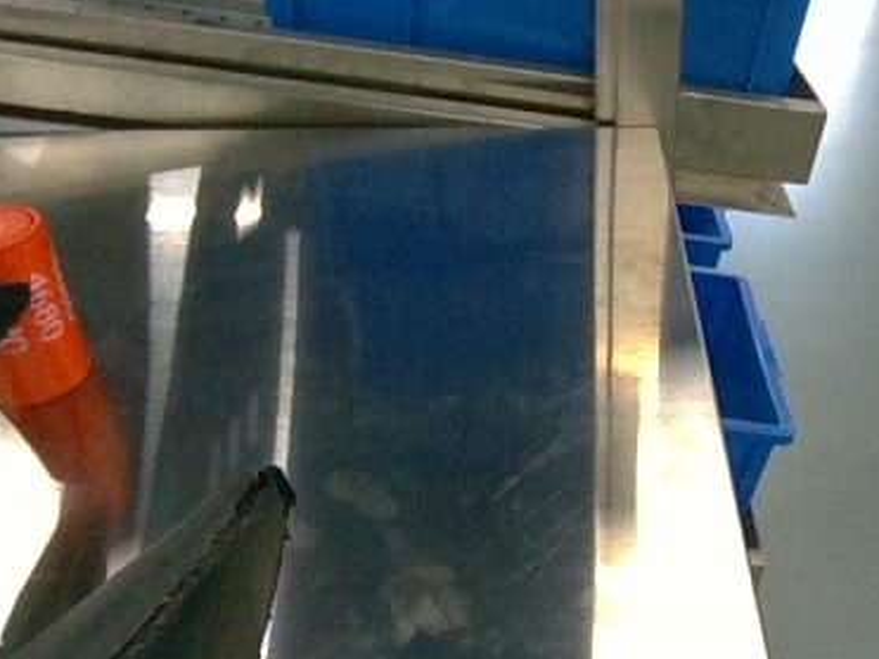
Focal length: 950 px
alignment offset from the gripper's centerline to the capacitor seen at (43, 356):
left 0.260 m / down 0.179 m
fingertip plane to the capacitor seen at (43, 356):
0.283 m
